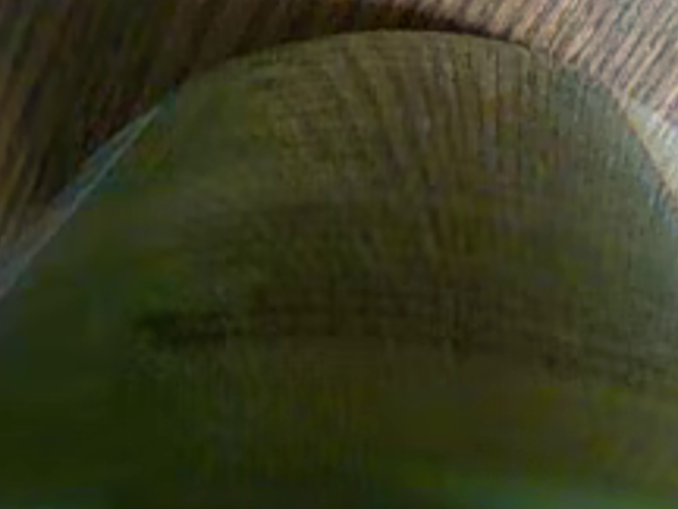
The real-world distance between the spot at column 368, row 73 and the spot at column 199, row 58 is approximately 2 centimetres.
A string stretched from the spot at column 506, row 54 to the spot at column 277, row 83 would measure 2 centimetres.
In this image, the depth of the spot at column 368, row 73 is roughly 8 centimetres.
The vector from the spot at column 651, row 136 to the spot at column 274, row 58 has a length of 3 centimetres.
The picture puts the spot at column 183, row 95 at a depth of 9 centimetres.
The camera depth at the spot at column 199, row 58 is 9 centimetres.
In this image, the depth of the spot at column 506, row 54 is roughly 8 centimetres.
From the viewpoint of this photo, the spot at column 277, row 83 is 8 centimetres away.
